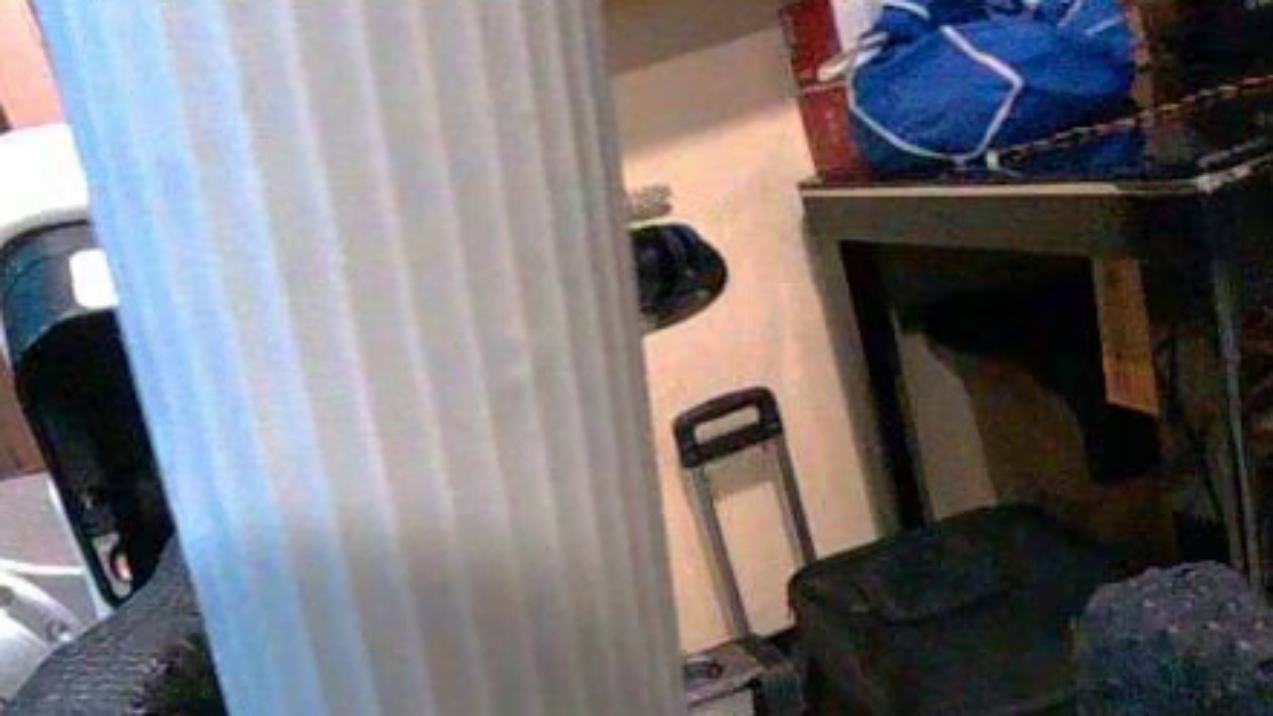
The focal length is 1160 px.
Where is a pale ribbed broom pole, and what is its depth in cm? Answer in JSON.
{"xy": [324, 24], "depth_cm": 5.5}
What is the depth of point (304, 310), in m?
0.059
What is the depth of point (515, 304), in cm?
6.3
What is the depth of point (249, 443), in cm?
6.0
